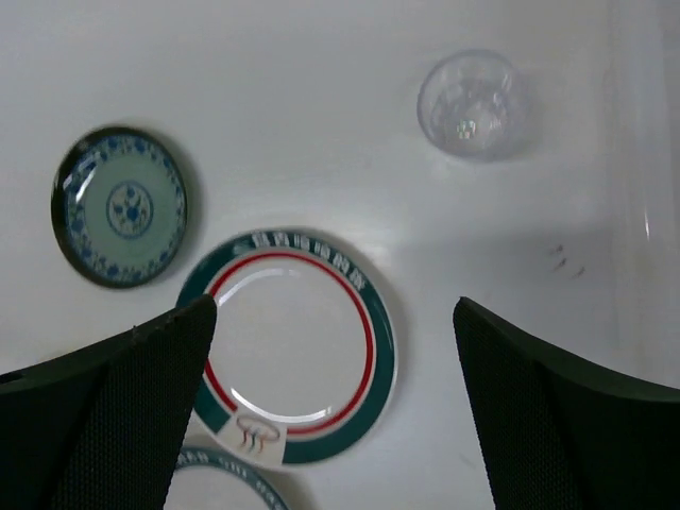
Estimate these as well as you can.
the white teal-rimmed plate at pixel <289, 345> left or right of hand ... Left
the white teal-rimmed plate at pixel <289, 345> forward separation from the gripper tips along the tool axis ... 8.5cm
